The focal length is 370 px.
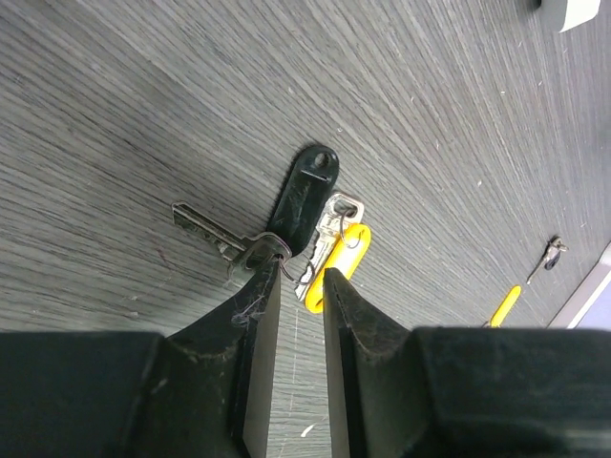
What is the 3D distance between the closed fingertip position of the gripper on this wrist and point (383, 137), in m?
0.070

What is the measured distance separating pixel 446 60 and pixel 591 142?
0.240m

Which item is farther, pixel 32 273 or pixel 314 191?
pixel 314 191

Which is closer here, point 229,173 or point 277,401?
point 229,173

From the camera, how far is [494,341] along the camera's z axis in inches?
1.35

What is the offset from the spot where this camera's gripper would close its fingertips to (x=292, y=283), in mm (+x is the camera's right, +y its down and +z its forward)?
(-4, 7, 18)

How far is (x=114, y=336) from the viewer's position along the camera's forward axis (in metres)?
0.034

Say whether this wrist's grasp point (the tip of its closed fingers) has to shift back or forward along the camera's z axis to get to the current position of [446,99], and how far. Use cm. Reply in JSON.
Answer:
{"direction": "forward", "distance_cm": 3.0}

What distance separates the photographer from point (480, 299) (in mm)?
313

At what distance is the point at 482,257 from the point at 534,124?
0.323ft

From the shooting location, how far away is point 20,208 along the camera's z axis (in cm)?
9.5

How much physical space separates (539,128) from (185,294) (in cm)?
25.2

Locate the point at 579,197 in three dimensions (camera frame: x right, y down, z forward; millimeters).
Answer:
(269, -32, 364)

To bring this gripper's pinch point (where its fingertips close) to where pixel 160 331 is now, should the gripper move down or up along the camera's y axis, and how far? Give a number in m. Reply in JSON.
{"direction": "down", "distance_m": 0.020}

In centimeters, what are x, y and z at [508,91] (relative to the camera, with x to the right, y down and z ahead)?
(11.5, -7.9, 21.0)

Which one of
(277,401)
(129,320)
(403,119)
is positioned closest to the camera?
(129,320)

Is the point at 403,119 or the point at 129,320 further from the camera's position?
the point at 403,119

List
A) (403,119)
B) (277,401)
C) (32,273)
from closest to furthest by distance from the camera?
(32,273)
(403,119)
(277,401)

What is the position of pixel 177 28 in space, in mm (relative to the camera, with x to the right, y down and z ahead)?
(-35, -55, 100)

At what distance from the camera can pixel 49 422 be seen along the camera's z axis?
0.096 ft

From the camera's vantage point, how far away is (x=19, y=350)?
1.30 inches

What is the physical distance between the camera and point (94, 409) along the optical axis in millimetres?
30

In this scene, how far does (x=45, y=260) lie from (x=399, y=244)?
0.161m

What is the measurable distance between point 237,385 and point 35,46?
0.087 m

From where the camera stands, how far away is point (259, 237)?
0.143 meters

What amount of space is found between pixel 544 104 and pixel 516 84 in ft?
0.154

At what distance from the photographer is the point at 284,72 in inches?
4.87
